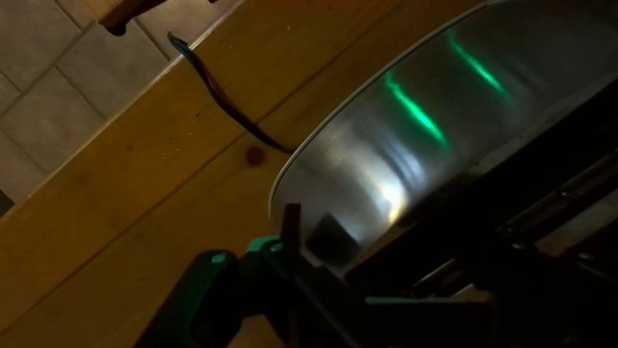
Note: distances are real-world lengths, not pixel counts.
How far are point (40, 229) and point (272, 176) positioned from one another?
0.231 metres

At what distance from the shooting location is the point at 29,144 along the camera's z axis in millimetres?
1181

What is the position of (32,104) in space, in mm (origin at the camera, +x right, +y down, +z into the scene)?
(-896, -230, 1139)

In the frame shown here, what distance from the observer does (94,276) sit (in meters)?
0.358

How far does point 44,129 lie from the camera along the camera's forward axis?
1162 mm

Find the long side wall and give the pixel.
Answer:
(366,159)

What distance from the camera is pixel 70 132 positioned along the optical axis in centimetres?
116.3

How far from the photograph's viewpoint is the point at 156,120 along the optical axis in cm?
31.0

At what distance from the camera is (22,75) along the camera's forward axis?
111.3 cm

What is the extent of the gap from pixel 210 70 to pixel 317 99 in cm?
9.4

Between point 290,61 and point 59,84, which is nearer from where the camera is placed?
point 290,61

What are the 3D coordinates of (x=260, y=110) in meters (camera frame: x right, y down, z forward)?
(-0.044, -0.057, 0.307)

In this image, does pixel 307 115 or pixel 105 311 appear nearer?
pixel 307 115

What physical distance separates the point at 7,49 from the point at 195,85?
1.193m

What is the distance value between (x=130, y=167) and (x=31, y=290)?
179mm

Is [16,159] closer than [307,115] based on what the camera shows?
No

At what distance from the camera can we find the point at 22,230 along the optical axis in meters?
0.342

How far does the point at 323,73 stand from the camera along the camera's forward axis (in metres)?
0.296
